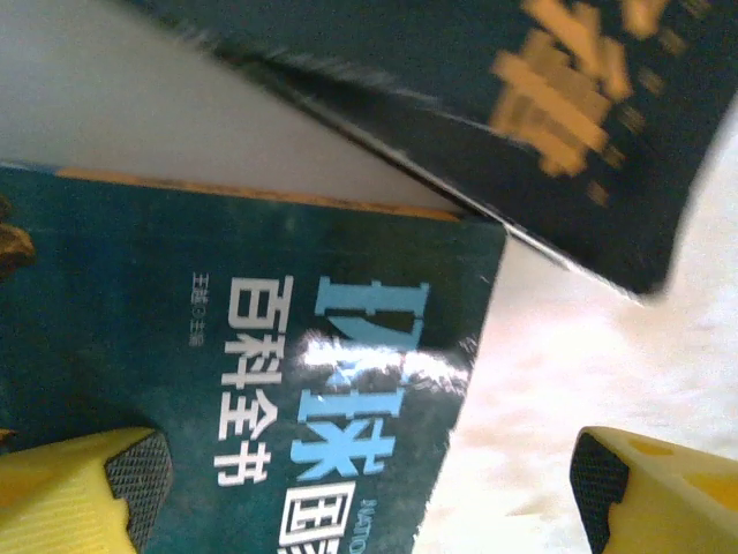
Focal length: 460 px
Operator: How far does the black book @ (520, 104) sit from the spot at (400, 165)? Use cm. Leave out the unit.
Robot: 2.5
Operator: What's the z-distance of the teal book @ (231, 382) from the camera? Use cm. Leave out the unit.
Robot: 9.1
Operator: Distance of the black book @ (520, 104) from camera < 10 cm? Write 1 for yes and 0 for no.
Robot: 1
